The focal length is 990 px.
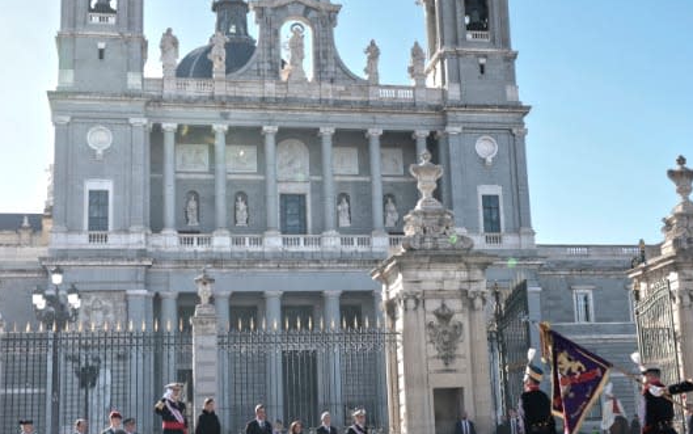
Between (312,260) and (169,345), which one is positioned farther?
(312,260)

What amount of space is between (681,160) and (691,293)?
2320 millimetres

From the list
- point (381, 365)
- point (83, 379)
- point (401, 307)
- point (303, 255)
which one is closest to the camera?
point (401, 307)

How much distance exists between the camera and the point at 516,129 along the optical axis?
43.6 m

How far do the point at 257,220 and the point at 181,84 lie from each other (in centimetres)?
665

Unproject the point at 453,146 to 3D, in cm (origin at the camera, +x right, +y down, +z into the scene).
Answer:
(465, -306, 4299)

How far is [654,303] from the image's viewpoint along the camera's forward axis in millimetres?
17503

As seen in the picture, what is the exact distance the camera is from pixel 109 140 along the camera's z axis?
4013 centimetres

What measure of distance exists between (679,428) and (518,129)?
2777 cm

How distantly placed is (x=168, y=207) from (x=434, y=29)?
15154 millimetres

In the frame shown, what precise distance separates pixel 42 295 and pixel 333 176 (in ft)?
68.9

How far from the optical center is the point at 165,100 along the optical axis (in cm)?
4128

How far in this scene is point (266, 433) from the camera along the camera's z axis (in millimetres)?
15058

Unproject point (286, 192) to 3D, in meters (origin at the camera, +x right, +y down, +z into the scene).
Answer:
(-2.66, -1.10, 44.02)

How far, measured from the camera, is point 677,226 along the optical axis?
16.8m

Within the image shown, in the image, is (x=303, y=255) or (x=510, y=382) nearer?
(x=510, y=382)

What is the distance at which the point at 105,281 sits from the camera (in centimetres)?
3843

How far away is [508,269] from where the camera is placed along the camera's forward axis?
41438 millimetres

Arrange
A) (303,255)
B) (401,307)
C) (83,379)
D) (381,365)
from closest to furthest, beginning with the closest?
(401,307), (83,379), (381,365), (303,255)

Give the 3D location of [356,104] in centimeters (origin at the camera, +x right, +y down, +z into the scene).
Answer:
(46, -487, 4313)

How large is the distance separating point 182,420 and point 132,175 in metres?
27.8

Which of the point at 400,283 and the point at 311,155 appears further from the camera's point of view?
the point at 311,155

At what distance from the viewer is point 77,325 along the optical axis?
35.0 m
